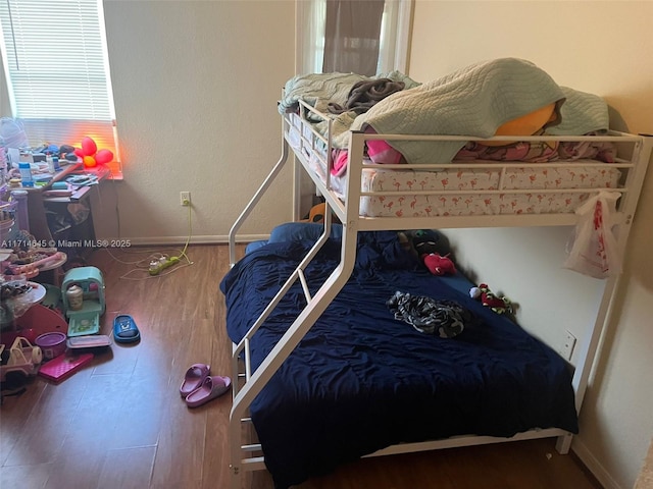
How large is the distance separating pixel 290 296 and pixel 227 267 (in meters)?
1.25

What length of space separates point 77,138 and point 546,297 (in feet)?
10.8

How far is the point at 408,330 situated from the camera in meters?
2.10

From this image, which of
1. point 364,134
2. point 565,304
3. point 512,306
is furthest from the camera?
point 512,306

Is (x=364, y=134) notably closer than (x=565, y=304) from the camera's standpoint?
Yes

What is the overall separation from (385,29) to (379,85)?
5.54 ft

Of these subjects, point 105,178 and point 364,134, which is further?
point 105,178

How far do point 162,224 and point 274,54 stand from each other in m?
1.50

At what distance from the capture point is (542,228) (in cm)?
203

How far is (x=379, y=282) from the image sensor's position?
2559 mm

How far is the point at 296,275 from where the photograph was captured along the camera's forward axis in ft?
7.38

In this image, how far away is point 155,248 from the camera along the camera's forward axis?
3.76 m

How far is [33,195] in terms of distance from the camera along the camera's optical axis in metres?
2.90

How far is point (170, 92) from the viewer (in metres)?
3.49

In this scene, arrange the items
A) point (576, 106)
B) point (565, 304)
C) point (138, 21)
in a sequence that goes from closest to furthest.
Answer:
point (576, 106) → point (565, 304) → point (138, 21)

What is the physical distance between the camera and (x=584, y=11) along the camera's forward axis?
5.84 ft

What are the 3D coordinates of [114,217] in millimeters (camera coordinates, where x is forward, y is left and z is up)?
(3713, 1579, 202)

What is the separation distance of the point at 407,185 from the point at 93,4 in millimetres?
2945

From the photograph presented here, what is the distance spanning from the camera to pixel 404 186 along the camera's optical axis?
4.70 ft

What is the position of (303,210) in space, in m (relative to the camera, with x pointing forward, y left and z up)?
(3.79, 0.17, 0.26)

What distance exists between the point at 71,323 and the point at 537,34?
2582mm

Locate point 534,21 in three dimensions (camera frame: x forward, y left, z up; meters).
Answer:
(2.06, -0.86, 0.92)

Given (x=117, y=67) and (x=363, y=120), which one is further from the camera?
(x=117, y=67)
